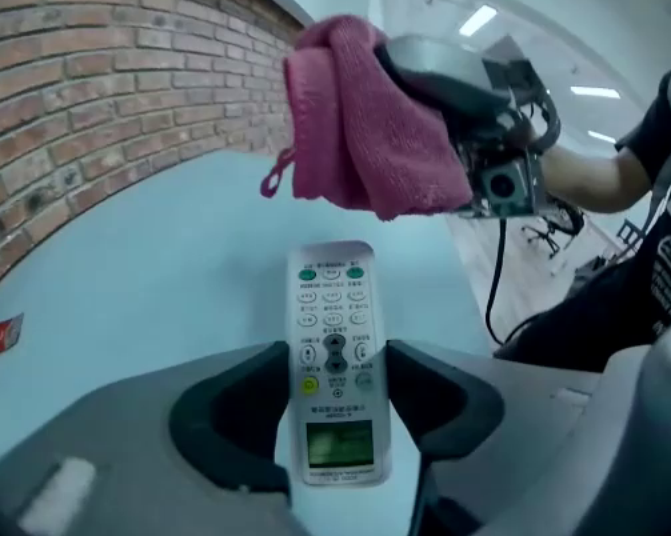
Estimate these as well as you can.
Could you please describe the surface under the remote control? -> It is a smooth, pale blue tabletop.
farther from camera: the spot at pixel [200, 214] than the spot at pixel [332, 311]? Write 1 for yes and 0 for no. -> 1
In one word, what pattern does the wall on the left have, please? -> Brick
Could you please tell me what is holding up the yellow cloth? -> The cloth is pink, not yellow; a gripper holds it.
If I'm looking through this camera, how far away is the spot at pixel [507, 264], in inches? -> 67.9
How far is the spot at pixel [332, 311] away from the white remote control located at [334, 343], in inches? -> 0.6
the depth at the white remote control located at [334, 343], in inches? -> 3.6
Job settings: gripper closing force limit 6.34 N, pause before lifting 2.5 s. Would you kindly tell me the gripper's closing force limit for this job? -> The gripper's closing force limit is 6.34 N.
